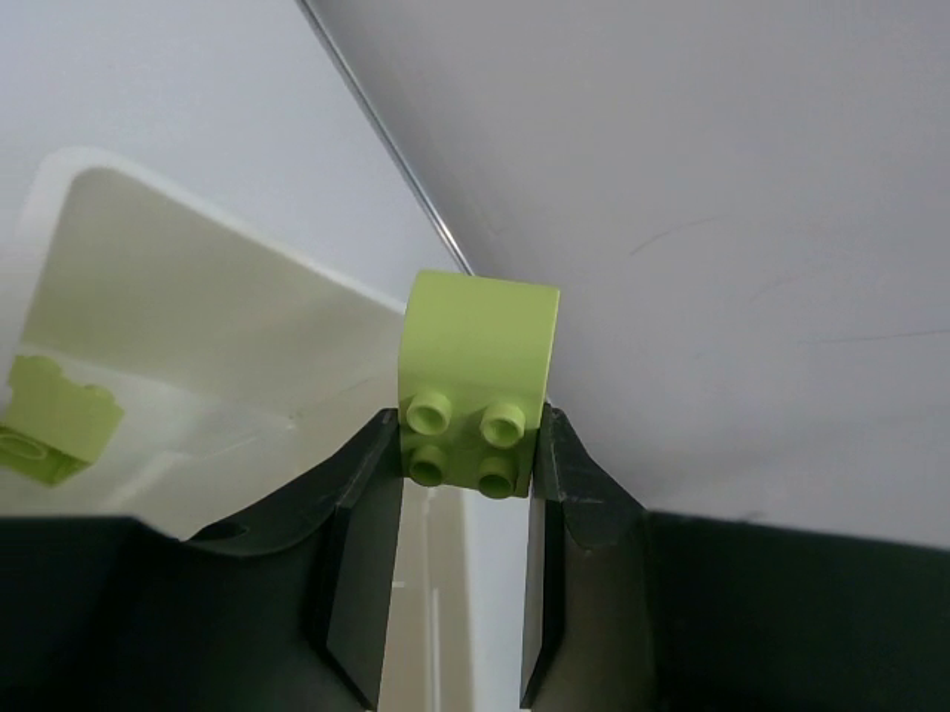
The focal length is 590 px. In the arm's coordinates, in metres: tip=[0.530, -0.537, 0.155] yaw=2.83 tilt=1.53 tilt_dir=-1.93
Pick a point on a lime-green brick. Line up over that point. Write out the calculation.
Lime-green brick: pixel (478, 378)
Spot straight below the gripper: (203, 526)
Offset right in the picture ≈ -0.016 m, after correcting for the viewing angle (in raw pixels, the point is right of the landing spot)
Offset up in the picture ≈ -0.003 m
Picture right, in the arm's axes = (cos(yaw), sin(yaw)) = (cos(2.83), sin(2.83)) = (-0.952, 0.307)
Picture up, in the arm's axes = (-sin(yaw), cos(yaw)) = (-0.307, -0.952)
Move = offset right * picture right + offset up * picture up = -0.016 * (-0.952, 0.307) + (-0.003) * (-0.307, -0.952) = (0.016, -0.002) m
Target = tip + move = (0.530, -0.537) + (0.016, -0.002) = (0.546, -0.539) m
Length of the move = sqrt(0.016^2 + (-0.002)^2) = 0.016 m
Lined up already (within 0.02 m)? 0.016 < 0.02, so yes
